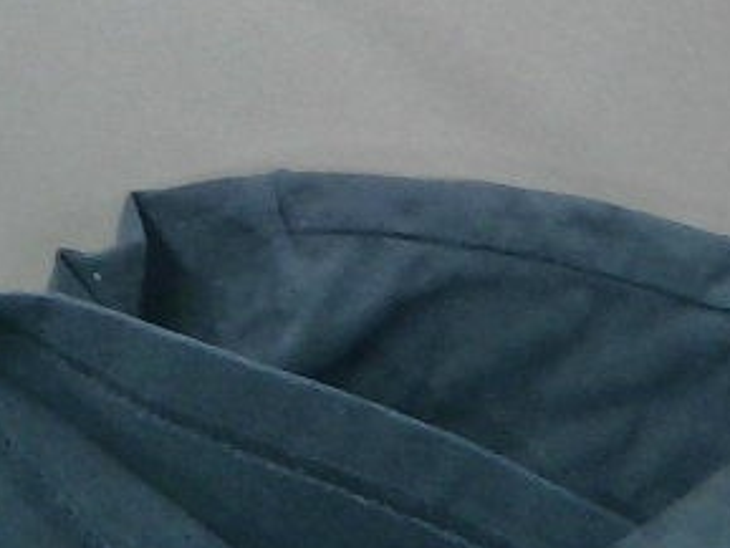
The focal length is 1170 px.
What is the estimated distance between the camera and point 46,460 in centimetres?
28.4

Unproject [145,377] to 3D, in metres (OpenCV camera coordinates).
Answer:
(-0.051, 0.024, 0.276)

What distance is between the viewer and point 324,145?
273 millimetres

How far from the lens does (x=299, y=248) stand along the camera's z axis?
266 mm

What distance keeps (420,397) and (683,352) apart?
2.27 inches

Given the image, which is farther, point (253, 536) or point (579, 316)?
point (253, 536)

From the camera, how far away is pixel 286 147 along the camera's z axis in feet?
0.90

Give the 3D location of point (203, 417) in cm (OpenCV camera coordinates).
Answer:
(-3.8, 3.3, 27.7)

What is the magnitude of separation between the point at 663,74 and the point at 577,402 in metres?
0.08

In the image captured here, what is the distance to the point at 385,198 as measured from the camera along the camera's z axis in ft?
0.86

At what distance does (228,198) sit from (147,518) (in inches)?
3.11

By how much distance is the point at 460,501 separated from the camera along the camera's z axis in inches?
10.48

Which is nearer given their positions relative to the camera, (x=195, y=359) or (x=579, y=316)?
(x=579, y=316)

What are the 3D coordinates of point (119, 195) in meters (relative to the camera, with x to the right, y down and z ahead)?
(-0.059, -0.019, 0.282)

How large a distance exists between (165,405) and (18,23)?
3.90 inches

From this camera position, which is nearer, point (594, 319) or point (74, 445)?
point (594, 319)

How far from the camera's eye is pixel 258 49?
0.27 m

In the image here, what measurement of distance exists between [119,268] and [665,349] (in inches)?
4.99

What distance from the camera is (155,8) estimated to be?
27.4cm

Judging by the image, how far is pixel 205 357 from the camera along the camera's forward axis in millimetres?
274
